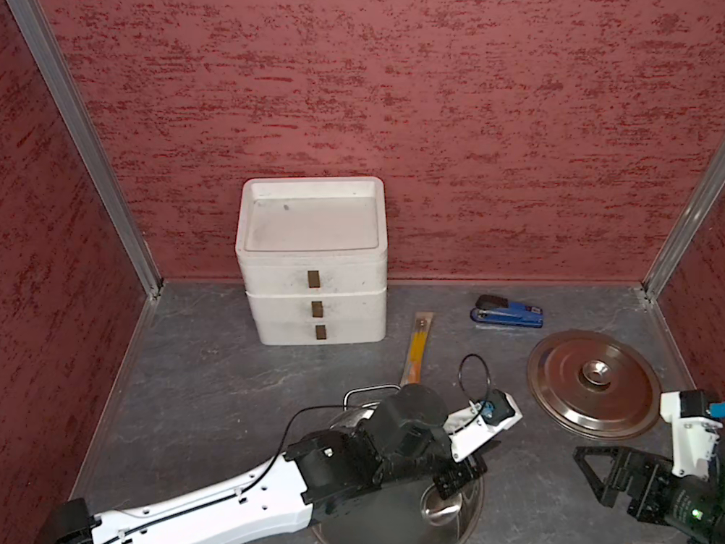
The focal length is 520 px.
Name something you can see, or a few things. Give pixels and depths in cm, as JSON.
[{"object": "steel pot lid", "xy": [595, 385], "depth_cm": 103.8}, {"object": "blue black stapler", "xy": [498, 311], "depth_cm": 114.9}, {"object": "white three-drawer storage box", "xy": [312, 253], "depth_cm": 93.1}]
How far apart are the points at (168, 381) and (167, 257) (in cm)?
32.3
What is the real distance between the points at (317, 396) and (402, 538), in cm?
31.3
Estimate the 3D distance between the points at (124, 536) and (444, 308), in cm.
86.8
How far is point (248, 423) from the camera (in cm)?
100.2
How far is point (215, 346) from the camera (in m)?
1.113
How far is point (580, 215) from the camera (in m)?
1.120
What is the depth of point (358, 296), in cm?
100.9
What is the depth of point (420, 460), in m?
0.578
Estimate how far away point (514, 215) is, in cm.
112.1
